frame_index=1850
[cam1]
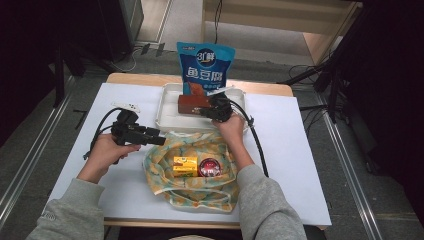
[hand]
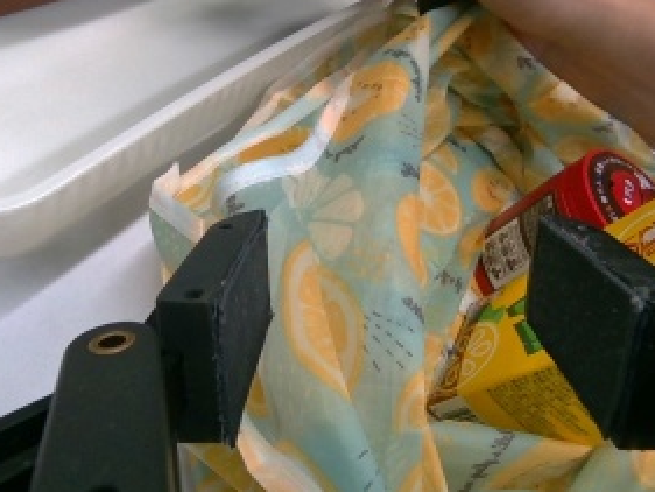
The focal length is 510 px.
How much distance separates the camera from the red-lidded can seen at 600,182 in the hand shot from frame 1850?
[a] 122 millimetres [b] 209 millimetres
b
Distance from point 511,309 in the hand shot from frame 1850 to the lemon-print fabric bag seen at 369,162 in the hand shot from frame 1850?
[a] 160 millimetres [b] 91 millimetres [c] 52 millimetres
b
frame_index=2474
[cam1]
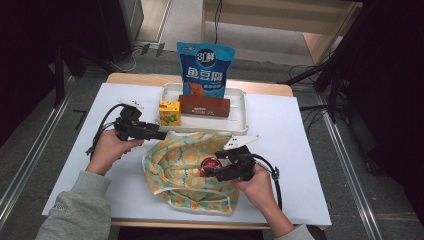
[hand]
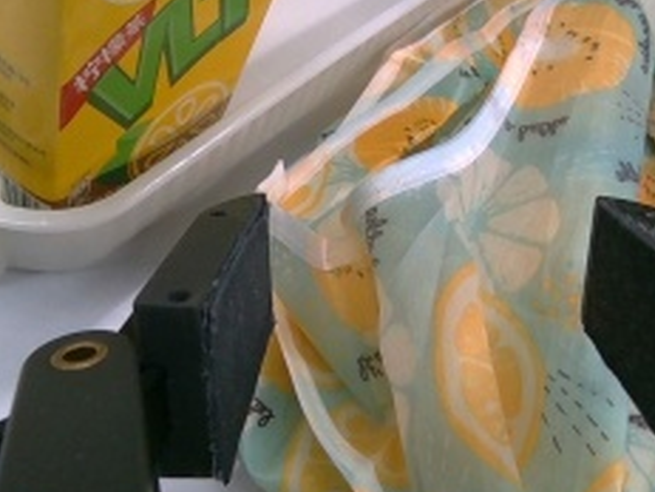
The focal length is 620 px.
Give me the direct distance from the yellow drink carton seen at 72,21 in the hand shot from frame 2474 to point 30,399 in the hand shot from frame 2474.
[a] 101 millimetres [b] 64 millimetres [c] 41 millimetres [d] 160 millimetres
b
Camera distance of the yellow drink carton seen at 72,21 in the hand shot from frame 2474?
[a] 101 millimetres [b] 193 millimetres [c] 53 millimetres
a
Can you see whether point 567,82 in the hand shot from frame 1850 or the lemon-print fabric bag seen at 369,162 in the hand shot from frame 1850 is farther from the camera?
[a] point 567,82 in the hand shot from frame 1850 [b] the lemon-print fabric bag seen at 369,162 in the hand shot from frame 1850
a
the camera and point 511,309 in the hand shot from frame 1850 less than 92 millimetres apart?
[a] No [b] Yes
a
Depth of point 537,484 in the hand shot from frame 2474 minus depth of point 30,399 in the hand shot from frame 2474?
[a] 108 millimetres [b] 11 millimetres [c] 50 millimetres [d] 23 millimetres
c
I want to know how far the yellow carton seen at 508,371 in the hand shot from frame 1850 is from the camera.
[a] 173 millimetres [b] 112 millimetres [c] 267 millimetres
a
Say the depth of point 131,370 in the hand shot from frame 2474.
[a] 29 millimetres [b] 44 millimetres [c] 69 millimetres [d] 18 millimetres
c
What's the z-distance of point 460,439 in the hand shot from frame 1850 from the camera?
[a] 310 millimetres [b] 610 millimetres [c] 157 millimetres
c
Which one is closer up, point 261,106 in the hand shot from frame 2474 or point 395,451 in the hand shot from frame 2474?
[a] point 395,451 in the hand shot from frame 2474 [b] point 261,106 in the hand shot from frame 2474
a
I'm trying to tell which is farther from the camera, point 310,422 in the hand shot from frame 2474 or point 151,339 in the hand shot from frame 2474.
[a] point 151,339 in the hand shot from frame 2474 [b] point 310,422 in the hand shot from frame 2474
b
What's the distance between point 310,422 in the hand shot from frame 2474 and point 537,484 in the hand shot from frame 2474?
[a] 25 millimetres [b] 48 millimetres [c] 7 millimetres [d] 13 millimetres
b
